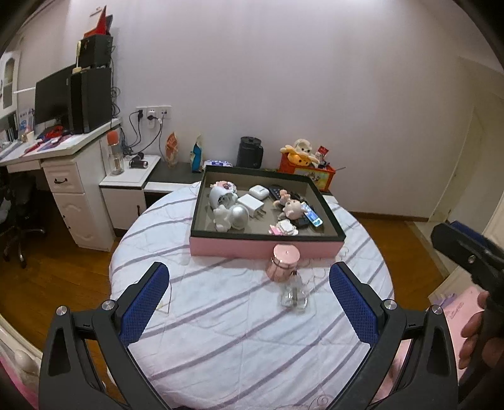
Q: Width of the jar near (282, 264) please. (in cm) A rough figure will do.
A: ~4 cm
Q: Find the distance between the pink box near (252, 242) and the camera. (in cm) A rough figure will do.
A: ~31 cm
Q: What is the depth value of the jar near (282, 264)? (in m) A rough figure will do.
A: ~0.28 m
